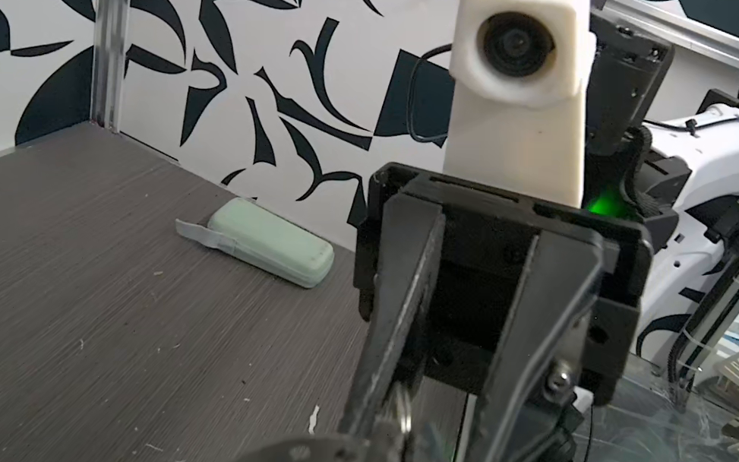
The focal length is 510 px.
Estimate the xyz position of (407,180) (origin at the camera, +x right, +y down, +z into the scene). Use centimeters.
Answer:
(1.5, -1.8, 18.4)

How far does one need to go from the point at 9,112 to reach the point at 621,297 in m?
0.87

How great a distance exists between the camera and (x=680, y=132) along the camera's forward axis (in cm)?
31.7

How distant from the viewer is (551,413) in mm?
166

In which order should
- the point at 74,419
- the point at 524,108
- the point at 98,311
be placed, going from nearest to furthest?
the point at 524,108 → the point at 74,419 → the point at 98,311

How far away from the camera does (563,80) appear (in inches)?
5.26

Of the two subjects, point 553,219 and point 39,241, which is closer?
point 553,219

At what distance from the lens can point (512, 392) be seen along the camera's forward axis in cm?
12.7

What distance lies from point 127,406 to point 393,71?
0.50 metres

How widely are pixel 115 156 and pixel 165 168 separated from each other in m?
0.08

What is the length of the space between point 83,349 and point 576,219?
0.54 m

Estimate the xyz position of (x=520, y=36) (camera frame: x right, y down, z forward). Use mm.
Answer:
(43, -51, 134)

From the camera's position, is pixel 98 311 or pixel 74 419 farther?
pixel 98 311

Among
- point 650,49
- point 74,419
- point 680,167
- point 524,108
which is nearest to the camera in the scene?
point 524,108

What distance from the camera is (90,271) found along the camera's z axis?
0.63 metres

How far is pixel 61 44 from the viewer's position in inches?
31.37

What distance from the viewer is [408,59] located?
71.6cm

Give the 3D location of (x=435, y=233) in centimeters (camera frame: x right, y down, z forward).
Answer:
(2.1, 0.0, 15.9)

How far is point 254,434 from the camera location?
1.751 ft

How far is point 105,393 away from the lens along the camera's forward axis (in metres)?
0.53

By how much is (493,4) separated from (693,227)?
39.4cm

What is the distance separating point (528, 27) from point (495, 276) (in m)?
0.08

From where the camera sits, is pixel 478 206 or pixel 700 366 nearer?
pixel 478 206
